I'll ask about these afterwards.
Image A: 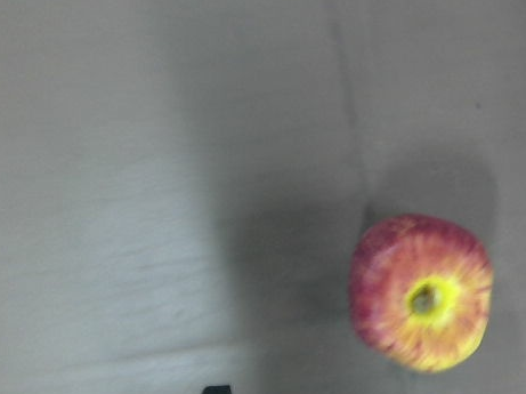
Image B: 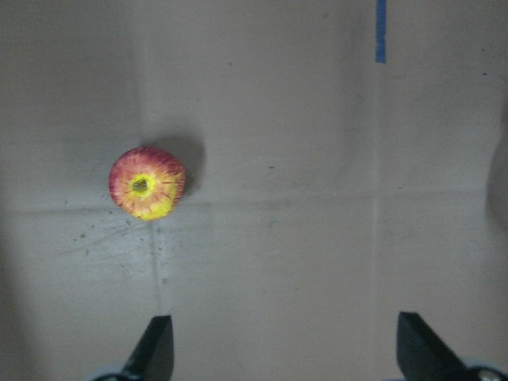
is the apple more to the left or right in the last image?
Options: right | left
left

